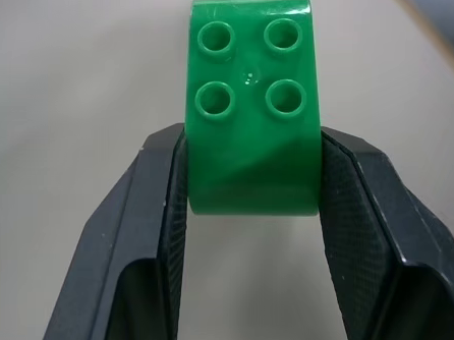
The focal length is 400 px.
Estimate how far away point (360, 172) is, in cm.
6.9
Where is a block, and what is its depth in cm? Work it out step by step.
Pixel: (252, 104)
Edges: (186, 104), (319, 104)
Size in the image = 319 - 186 = 133 px
Physical size ~ 2.9 cm
Depth = focal length * physical size / size in the image = 400 * 2.9 / 133 = 8.7 cm
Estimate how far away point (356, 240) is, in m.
0.067
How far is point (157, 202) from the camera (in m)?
0.065
